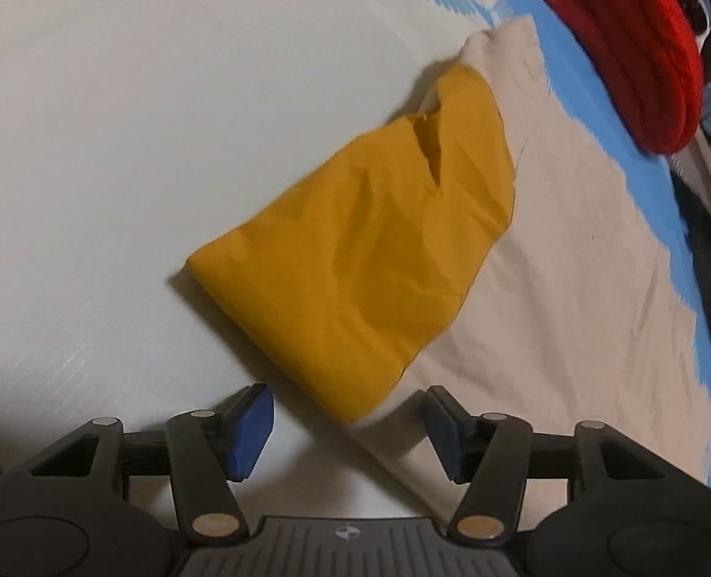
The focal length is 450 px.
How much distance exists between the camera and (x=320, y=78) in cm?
25.2

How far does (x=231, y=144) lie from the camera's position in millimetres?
201

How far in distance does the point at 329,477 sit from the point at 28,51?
239mm

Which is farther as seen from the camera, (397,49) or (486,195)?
(397,49)

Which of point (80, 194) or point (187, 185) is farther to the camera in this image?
point (187, 185)

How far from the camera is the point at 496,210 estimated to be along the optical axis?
20.5 centimetres

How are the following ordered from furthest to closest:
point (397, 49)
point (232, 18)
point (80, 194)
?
1. point (397, 49)
2. point (232, 18)
3. point (80, 194)

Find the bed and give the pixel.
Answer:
[32, 94]

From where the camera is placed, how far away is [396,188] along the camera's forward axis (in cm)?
18.4

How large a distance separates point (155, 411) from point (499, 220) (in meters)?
0.172

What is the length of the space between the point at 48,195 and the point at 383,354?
14.4cm

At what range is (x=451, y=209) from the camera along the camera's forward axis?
190 millimetres

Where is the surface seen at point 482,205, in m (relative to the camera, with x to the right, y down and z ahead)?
(0.060, -0.039, 0.203)

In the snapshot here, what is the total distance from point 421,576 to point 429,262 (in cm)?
13.7

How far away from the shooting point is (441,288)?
17.6 cm

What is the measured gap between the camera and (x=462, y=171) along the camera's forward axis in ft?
0.664

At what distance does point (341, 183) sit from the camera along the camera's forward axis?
179 mm

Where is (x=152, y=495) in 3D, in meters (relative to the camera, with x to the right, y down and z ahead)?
(-0.071, 0.073, 0.134)
